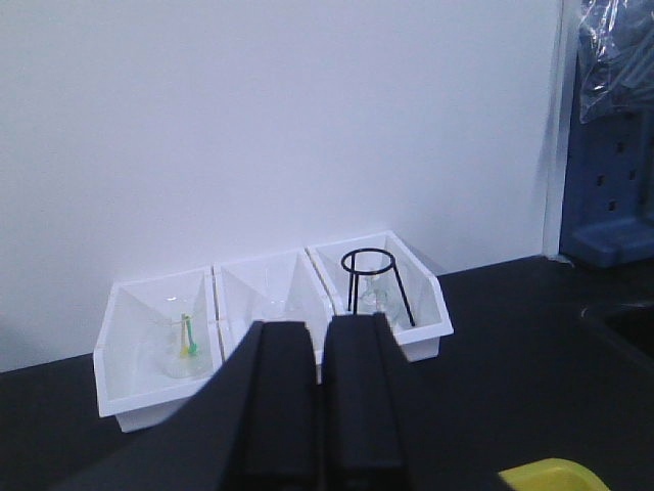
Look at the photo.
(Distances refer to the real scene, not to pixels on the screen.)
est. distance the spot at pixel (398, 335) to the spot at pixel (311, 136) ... 331 millimetres
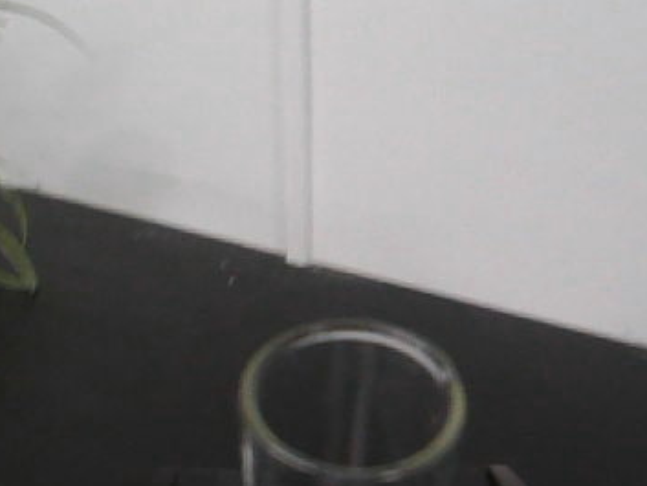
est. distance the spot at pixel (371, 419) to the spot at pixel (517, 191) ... 779 millimetres
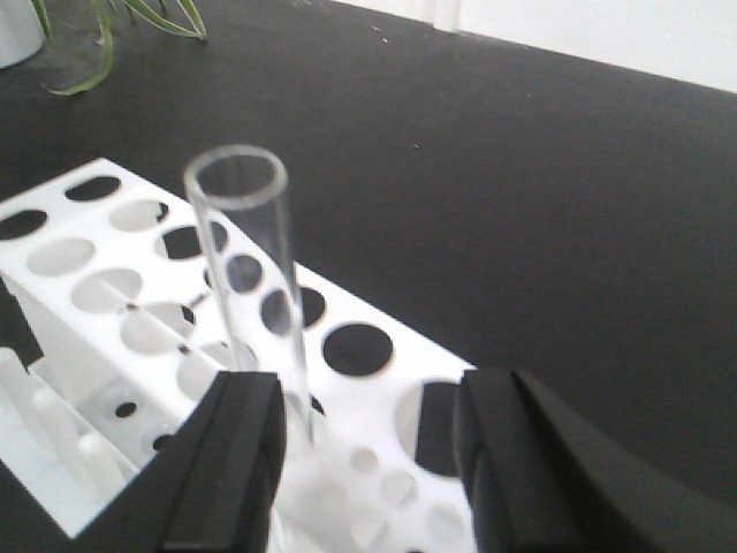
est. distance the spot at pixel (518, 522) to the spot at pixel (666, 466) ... 234 millimetres
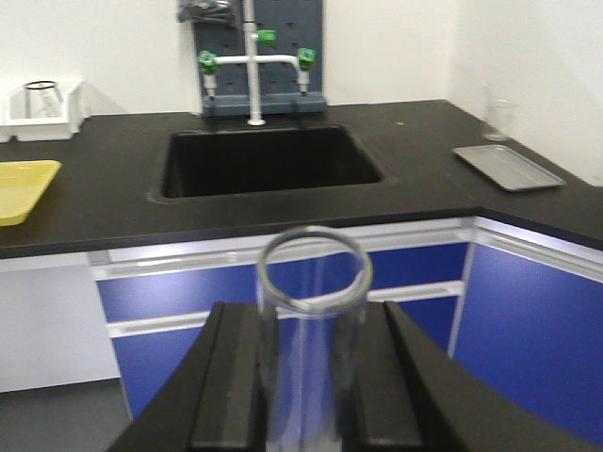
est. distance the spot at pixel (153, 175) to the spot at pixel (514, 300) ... 856 millimetres
